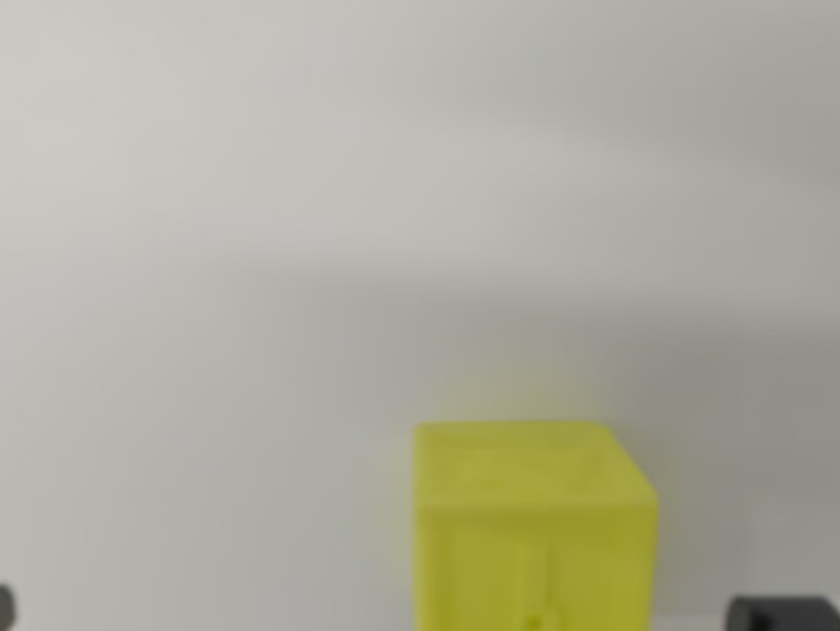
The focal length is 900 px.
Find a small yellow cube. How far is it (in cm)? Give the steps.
Pixel: (535, 512)
Edges: (416, 565), (652, 565)
Span in the image = 652 - 416 = 236 px
Physical span ~ 5.5 cm
Depth = focal length * physical span / span in the image = 900 * 5.5 / 236 = 21.0 cm
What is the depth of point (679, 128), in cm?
22.5
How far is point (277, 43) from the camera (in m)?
0.220
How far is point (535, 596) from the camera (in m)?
0.208
